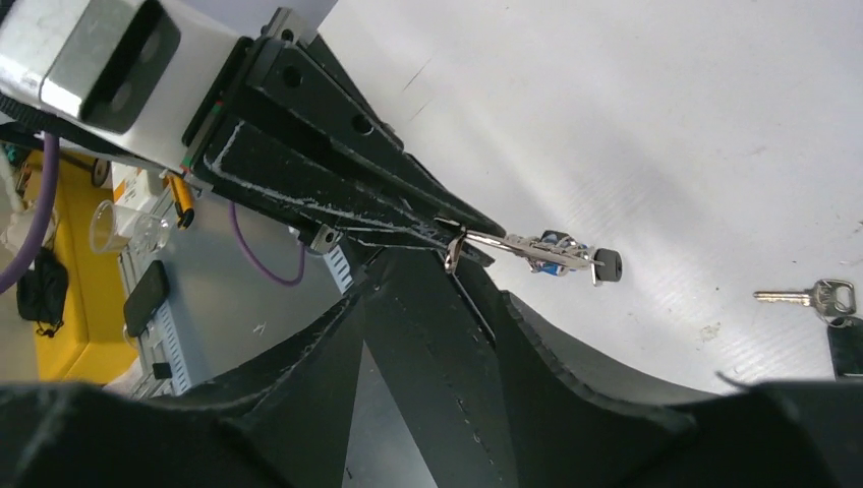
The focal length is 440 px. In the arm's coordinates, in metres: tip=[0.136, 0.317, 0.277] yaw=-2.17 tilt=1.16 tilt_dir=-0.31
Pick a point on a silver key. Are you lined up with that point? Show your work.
Silver key: pixel (828, 297)
Going straight down, the gripper lands at: (603, 320)
Gap right in the picture ~ 0.144 m
Gap up in the picture ~ 0.013 m
Picture right, in the arm's axes = (cos(yaw), sin(yaw)) = (cos(-2.17), sin(-2.17)) = (-0.564, -0.826)
Picture up, in the arm's axes = (-sin(yaw), cos(yaw)) = (0.826, -0.564)
Move = gap right * picture right + gap up * picture up = 0.144 * (-0.564, -0.826) + 0.013 * (0.826, -0.564) = (-0.070, -0.126) m
New position = tip + move = (0.136, 0.317) + (-0.070, -0.126) = (0.066, 0.191) m
Length of the move = sqrt((-0.070)**2 + (-0.126)**2) = 0.144 m
Lined up (within 0.02 m)? 0.144 >= 0.02, so no
